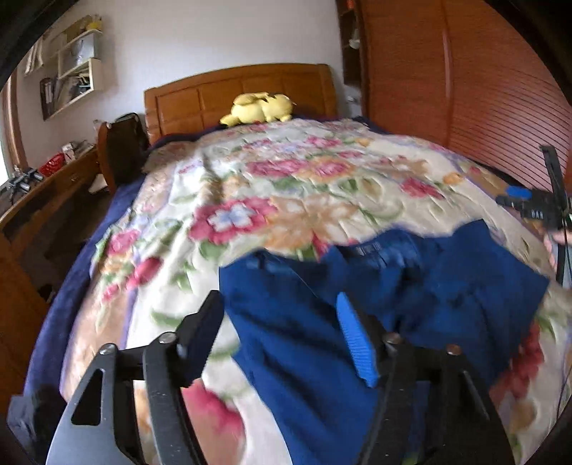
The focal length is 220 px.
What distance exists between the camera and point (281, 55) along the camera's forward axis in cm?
120.5

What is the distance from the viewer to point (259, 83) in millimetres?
1248

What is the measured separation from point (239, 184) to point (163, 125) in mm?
1081

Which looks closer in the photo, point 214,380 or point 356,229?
point 214,380

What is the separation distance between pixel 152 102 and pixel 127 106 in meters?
0.23

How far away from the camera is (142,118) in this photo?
3.856 ft

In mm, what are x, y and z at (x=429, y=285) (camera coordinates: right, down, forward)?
(217, 65, 267)

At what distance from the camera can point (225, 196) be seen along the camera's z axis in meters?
0.58

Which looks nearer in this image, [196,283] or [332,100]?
[196,283]

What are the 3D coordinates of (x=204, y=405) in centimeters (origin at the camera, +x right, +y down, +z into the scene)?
(-8.4, 18.1, 18.2)

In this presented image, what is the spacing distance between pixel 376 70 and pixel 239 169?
115.9 cm

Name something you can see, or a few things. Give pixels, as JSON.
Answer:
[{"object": "crumpled dark blue fabric garment", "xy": [357, 293]}]

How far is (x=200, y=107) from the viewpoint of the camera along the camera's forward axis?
4.012 feet

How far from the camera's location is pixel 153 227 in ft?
1.63

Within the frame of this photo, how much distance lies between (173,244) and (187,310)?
18.2cm

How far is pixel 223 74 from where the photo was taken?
115.8 cm

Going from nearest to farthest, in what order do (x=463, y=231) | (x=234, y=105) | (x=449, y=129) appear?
(x=463, y=231) < (x=449, y=129) < (x=234, y=105)

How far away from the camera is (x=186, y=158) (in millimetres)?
938
